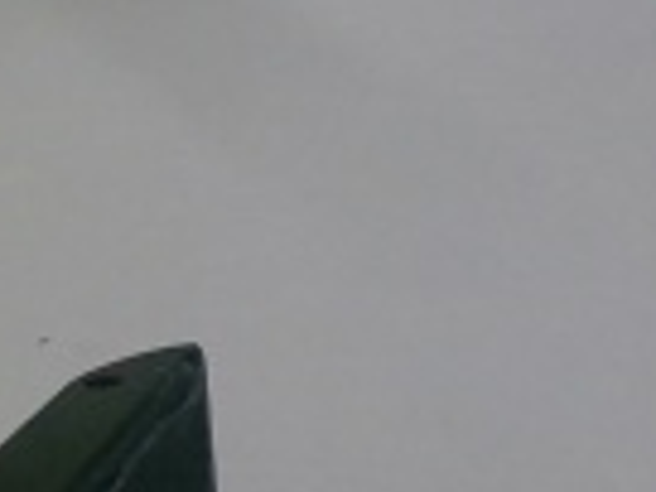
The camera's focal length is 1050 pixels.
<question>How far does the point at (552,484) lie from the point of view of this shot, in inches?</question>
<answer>approx. 7.5 in</answer>
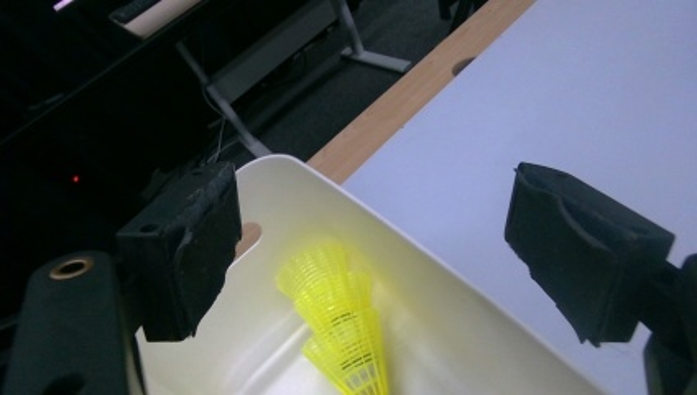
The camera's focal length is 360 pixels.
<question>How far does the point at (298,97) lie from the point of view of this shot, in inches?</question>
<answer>approx. 75.3 in</answer>
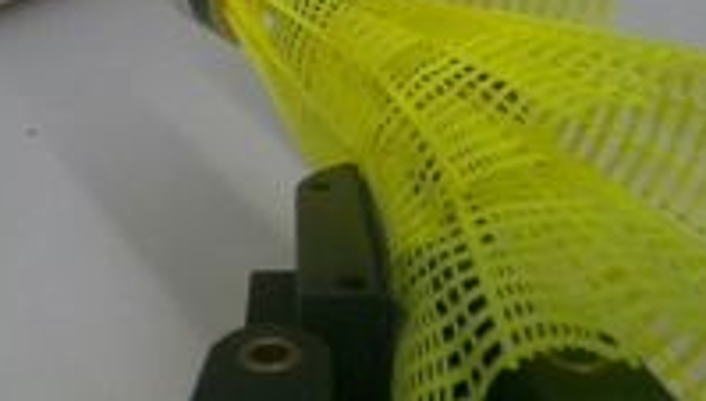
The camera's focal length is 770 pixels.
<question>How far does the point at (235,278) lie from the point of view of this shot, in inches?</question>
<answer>approx. 6.7 in</answer>
